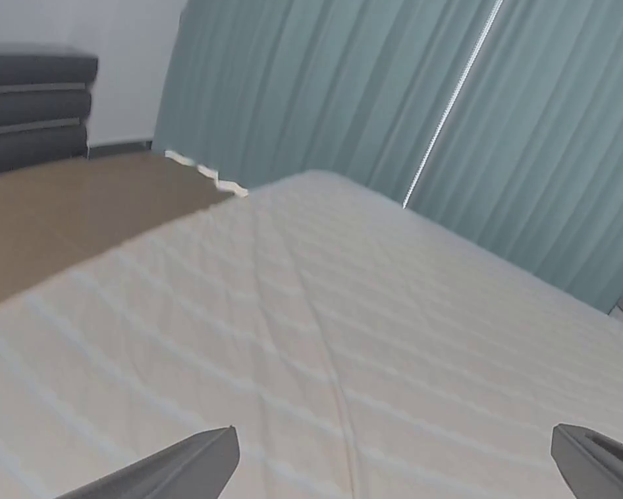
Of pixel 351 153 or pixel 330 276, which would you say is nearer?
pixel 330 276

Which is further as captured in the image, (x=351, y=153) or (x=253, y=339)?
(x=351, y=153)

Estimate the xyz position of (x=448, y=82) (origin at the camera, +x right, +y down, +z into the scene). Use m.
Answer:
(0.610, -0.797, 1.428)

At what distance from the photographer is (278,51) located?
1.700m

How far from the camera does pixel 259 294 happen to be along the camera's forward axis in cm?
57.6

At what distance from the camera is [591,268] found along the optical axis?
4.610 feet

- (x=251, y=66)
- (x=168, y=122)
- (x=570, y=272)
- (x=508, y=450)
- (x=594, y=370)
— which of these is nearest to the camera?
(x=508, y=450)

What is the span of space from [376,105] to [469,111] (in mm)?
453

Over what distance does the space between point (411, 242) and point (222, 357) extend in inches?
30.87

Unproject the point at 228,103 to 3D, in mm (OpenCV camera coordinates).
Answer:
(-495, -831, 1917)

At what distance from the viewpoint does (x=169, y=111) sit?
6.883 ft

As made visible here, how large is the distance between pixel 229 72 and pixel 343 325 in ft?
5.828

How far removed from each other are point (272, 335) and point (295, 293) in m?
0.123

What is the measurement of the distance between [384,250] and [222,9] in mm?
1733

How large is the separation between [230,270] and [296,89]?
1424 mm

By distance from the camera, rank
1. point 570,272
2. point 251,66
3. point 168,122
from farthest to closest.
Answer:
point 168,122 → point 251,66 → point 570,272

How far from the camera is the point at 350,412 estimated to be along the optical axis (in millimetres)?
417

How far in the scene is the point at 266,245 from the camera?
72.6 centimetres

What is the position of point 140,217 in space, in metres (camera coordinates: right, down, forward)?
(-0.785, -0.146, 1.538)

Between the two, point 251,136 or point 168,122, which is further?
point 168,122

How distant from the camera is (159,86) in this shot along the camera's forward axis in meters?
2.015

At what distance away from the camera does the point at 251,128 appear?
1.914 metres

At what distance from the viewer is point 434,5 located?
52.43 inches
